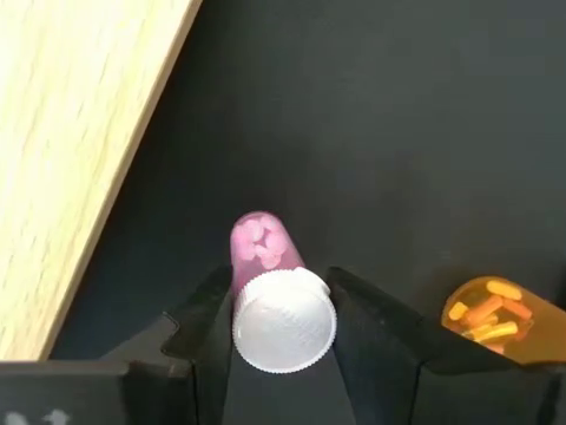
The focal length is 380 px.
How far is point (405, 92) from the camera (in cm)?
14.0
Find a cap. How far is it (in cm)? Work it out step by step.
Location: (285, 318)
Edge pixels: (232, 328), (335, 314)
Apparent size = √((335 − 232)² + (328 − 314)²) = 104 px
Physical size ≈ 2.4 cm
Distance from the camera = focal length × physical size ÷ apparent size = 380 × 2.4 ÷ 104 = 8.8 cm
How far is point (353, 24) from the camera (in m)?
0.133
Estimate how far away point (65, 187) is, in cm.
10.4
